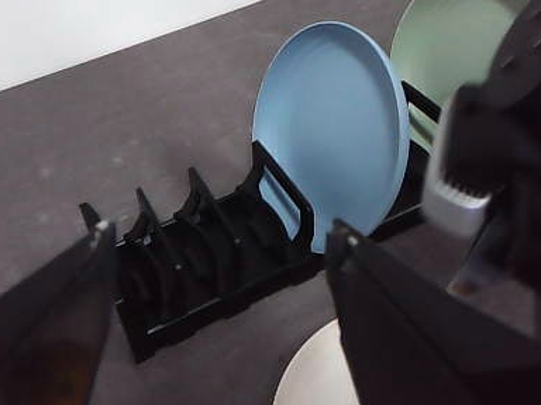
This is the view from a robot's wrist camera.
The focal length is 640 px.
Operator: How big is the gap between the gripper tips and the light blue plate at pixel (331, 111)? No need to be exact.
Robot: Around 18 in
